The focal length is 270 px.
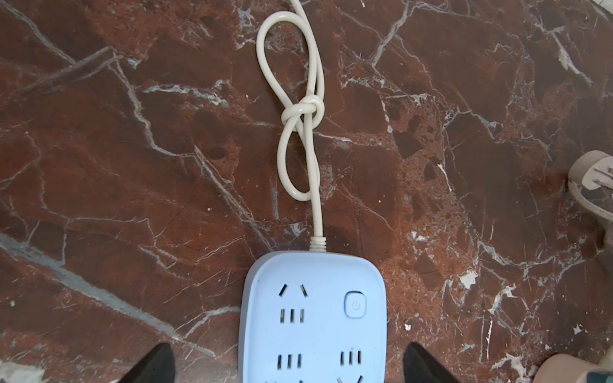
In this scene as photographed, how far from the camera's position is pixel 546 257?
299mm

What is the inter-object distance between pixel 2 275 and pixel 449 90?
0.369 meters

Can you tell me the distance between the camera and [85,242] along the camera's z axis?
0.502ft

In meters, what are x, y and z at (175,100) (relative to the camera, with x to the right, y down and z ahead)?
(-0.092, -0.059, 0.185)

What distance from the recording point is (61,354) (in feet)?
0.462

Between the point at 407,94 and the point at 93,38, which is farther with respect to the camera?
the point at 407,94

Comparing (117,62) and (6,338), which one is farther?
(117,62)

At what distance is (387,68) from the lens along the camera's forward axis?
0.257 m

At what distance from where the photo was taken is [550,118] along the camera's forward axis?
1.094ft

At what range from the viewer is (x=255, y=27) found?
21.5 cm

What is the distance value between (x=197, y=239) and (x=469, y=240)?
0.803ft

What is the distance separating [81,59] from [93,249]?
11.5cm

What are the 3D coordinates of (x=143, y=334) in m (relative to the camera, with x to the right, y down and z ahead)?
(-0.102, 0.084, 0.157)

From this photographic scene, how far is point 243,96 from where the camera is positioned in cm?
20.3

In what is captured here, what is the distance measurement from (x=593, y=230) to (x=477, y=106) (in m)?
0.205

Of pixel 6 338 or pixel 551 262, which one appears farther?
pixel 551 262

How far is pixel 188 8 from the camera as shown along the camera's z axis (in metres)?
0.198

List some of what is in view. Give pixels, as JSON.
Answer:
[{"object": "knotted white cable", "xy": [301, 108]}]
